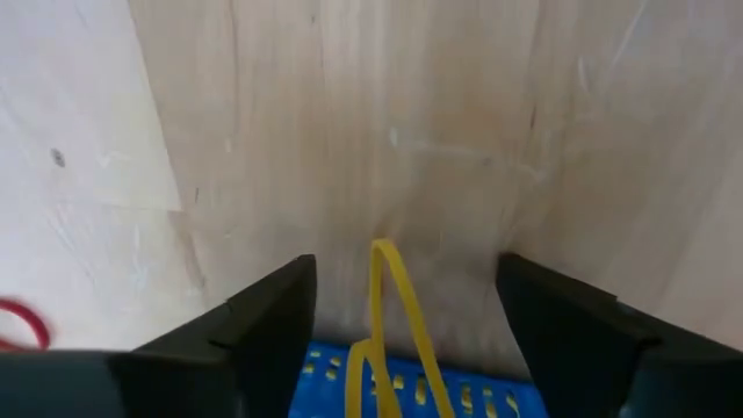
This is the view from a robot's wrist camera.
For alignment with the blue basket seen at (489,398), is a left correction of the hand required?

no

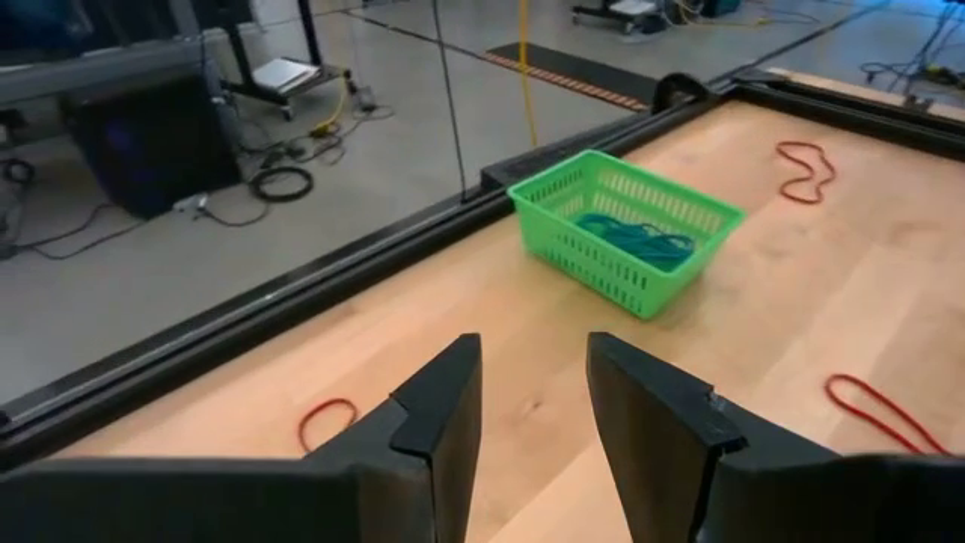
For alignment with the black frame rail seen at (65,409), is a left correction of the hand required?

yes

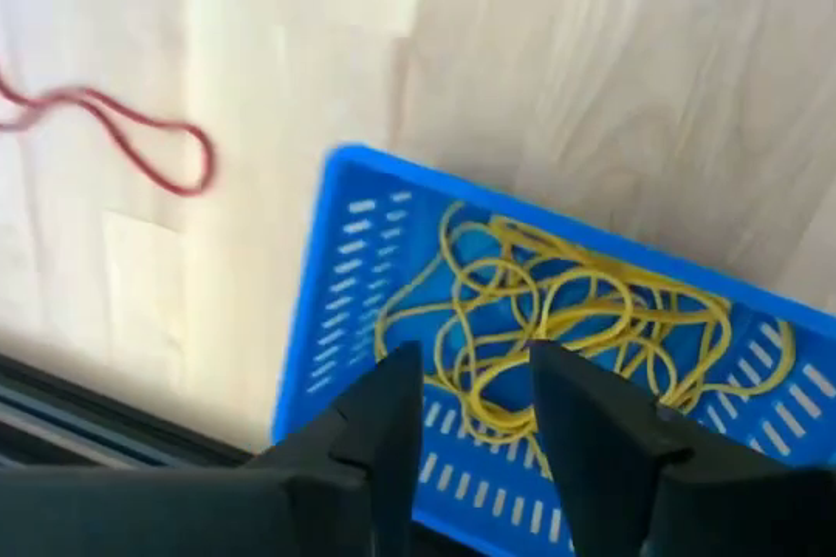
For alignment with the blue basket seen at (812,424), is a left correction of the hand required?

no

